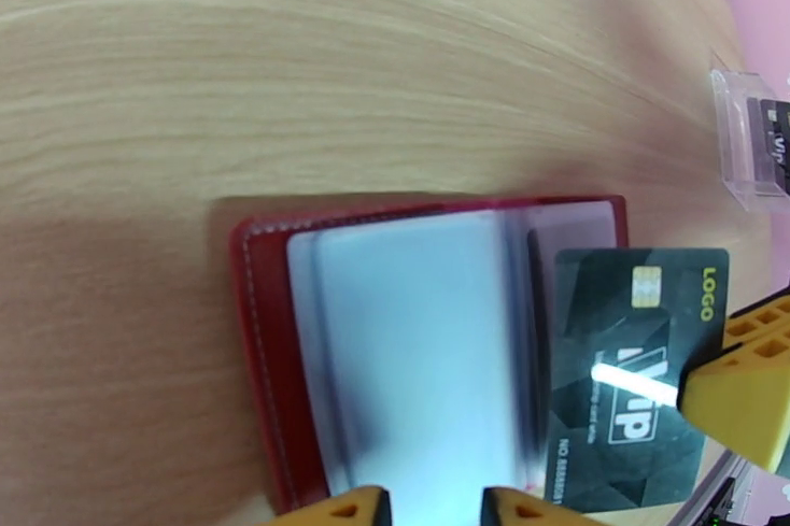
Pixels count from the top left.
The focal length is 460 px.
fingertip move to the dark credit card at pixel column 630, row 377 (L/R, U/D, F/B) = right by 0.056 m, then up by 0.005 m, then forward by 0.035 m
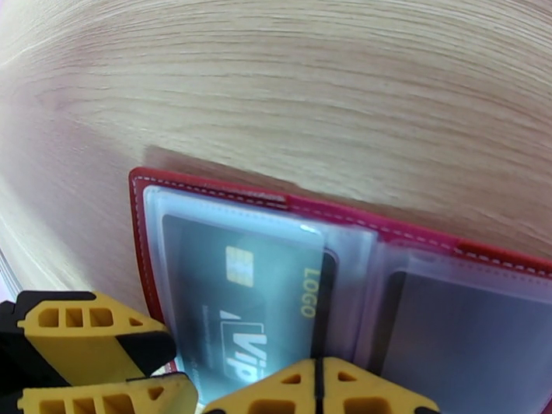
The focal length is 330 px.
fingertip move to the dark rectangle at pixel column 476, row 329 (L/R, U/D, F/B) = right by 0.036 m, then up by 0.028 m, then back by 0.011 m
